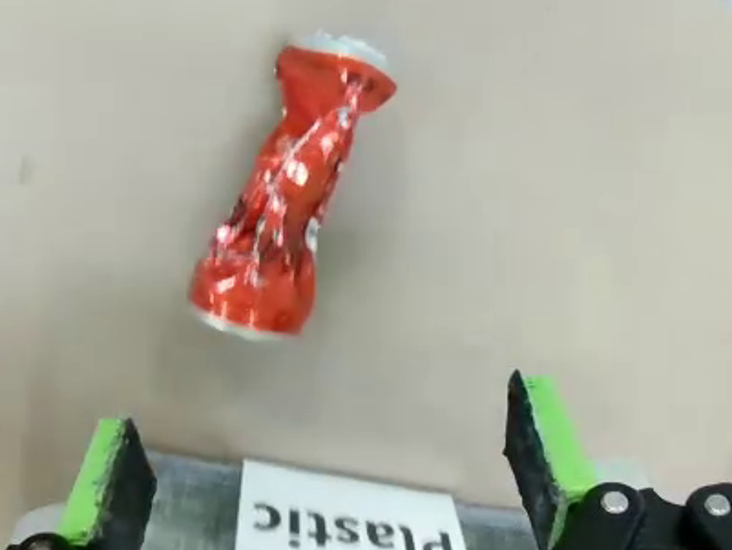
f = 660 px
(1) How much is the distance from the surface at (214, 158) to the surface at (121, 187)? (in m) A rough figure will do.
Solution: I get 0.04 meters.
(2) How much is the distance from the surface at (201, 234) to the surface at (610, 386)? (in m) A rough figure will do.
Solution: I get 0.23 meters.
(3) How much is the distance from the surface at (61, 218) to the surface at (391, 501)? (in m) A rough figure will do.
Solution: I get 0.21 meters.
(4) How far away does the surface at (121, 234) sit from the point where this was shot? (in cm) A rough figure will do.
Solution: It's roughly 28 centimeters from the lens.
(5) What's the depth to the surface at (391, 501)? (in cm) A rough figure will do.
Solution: It's roughly 31 centimeters from the lens.
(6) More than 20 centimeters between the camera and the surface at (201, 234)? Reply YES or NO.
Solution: YES
